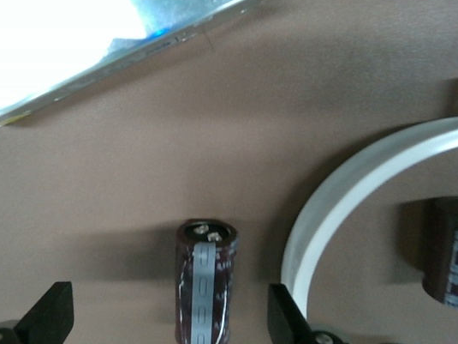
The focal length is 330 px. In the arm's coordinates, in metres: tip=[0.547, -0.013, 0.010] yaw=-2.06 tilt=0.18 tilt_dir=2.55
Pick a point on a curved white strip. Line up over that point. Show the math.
Curved white strip: pixel (407, 147)
Going straight down, the gripper lands at: (173, 279)
Gap right in the image ≈ 0.102 m
Gap up in the image ≈ 0.077 m
Image right, in the arm's axes = (cos(yaw), sin(yaw)) = (cos(-2.06), sin(-2.06)) = (-0.470, -0.883)
Image up, in the arm's axes = (-sin(yaw), cos(yaw)) = (0.883, -0.470)
Move = gap right × image right + gap up × image up = 0.102 × (-0.470, -0.883) + 0.077 × (0.883, -0.470) = (0.020, -0.126) m
Goal = tip + move = (0.547, -0.013) + (0.020, -0.126) = (0.567, -0.139) m
Distance to move = √(0.020² + (-0.126)²) = 0.128 m
Already lined up (within 0.02 m)? 0.128 ≥ 0.02, so no
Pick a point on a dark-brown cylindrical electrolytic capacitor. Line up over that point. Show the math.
Dark-brown cylindrical electrolytic capacitor: pixel (206, 241)
Going straight down, the gripper lands at: (173, 279)
Gap right in the image ≈ 0.019 m
Gap up in the image ≈ 0.035 m
Image right, in the arm's axes = (cos(yaw), sin(yaw)) = (cos(-2.06), sin(-2.06)) = (-0.470, -0.883)
Image up, in the arm's axes = (-sin(yaw), cos(yaw)) = (0.883, -0.470)
Move = gap right × image right + gap up × image up = 0.019 × (-0.470, -0.883) + 0.035 × (0.883, -0.470) = (0.022, -0.033) m
Goal = tip + move = (0.547, -0.013) + (0.022, -0.033) = (0.569, -0.046) m
Distance to move = √(0.022² + (-0.033)²) = 0.040 m
Already lined up (within 0.02 m)? 0.040 ≥ 0.02, so no
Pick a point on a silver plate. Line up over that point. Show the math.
Silver plate: pixel (10, 39)
Going straight down, the gripper lands at: (173, 279)
Gap right in the image ≈ -0.049 m
Gap up in the image ≈ 0.119 m
Image right, in the arm's axes = (cos(yaw), sin(yaw)) = (cos(-2.06), sin(-2.06)) = (-0.470, -0.883)
Image up, in the arm's axes = (-sin(yaw), cos(yaw)) = (0.883, -0.470)
Move = gap right × image right + gap up × image up = -0.049 × (-0.470, -0.883) + 0.119 × (0.883, -0.470) = (0.128, -0.013) m
Goal = tip + move = (0.547, -0.013) + (0.128, -0.013) = (0.675, -0.026) m
Distance to move = √(0.128² + (-0.013)²) = 0.129 m
Already lined up (within 0.02 m)? 0.129 ≥ 0.02, so no
